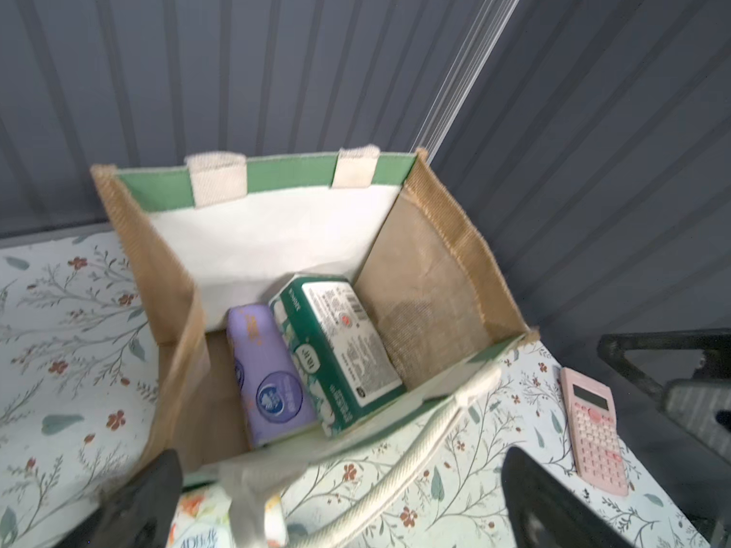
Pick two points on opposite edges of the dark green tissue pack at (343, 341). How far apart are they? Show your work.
True span ≈ 9.1 cm
Edges: (296, 366), (373, 326)
Span in the image = √((373 - 296)² + (366 - 326)²) = 87 px
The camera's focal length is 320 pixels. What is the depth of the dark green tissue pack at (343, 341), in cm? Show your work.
Distance from the camera = focal length · true span / span in the image = 320 · 9.1 / 87 = 33.5 cm
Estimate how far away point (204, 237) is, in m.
0.25
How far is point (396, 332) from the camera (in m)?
0.34
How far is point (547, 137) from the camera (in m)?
0.51
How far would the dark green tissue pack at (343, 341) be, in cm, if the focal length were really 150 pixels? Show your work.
Distance from the camera = focal length · true span / span in the image = 150 · 9.1 / 87 = 15.7 cm
